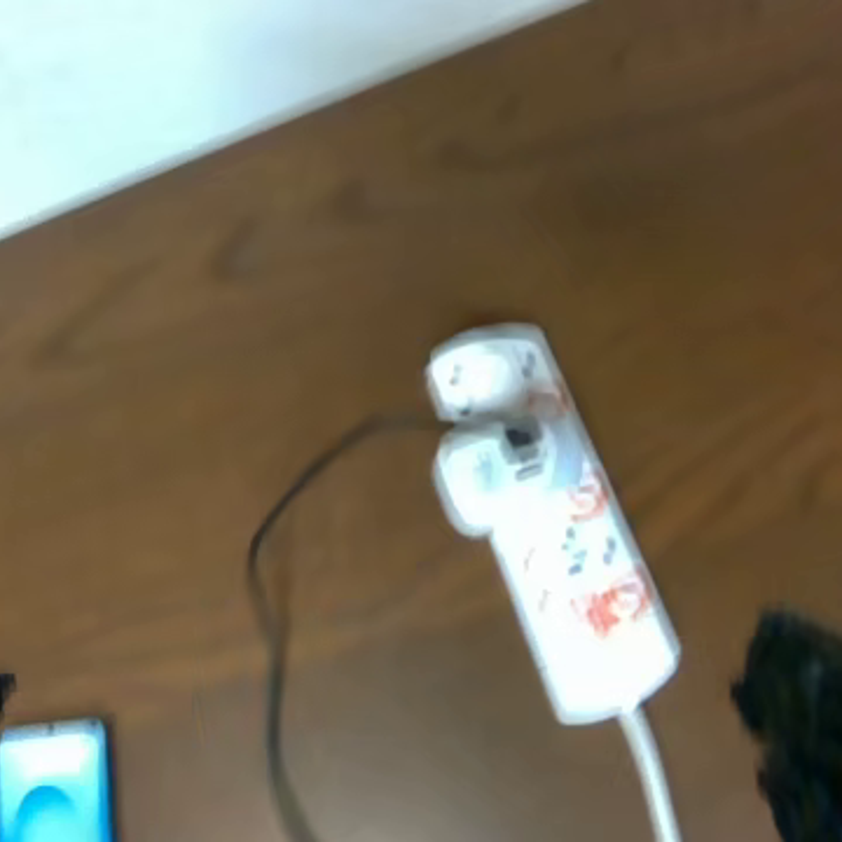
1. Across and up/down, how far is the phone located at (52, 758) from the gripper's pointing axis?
You'd move 16.8 cm to the left and 29.7 cm down.
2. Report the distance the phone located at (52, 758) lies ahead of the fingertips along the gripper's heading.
24.8 cm.
